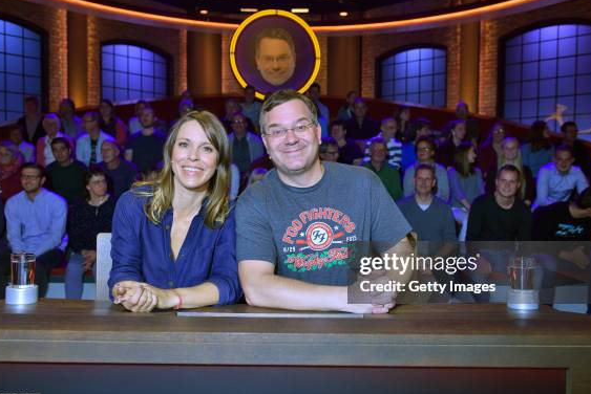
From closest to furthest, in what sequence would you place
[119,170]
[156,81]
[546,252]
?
[546,252]
[119,170]
[156,81]

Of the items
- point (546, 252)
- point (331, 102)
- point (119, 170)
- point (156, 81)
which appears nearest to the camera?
point (546, 252)

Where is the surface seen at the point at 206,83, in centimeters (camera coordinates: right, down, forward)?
(-172, -220, 1226)

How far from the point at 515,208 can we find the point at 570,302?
2.21 feet

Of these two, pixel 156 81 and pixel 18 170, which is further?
pixel 156 81

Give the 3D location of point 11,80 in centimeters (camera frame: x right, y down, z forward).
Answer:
(-474, -195, 1055)

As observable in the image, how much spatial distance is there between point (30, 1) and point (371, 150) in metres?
6.75

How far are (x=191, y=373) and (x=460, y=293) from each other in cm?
77

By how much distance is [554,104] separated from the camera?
10.7m

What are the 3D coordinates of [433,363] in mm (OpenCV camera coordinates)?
(273, 331, 1265)

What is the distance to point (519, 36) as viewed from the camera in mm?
10934

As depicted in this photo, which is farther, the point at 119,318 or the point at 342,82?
the point at 342,82

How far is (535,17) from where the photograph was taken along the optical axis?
1038cm

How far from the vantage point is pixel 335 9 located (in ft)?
38.8

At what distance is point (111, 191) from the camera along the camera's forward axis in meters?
4.60

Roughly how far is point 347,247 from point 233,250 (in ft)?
1.07

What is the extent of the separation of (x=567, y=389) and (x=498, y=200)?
2909 mm

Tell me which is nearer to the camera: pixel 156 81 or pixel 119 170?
pixel 119 170

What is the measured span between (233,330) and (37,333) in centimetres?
39

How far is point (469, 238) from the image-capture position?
13.4ft

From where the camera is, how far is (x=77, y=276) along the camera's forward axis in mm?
4211

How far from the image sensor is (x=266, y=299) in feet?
5.28

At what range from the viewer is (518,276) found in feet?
5.30
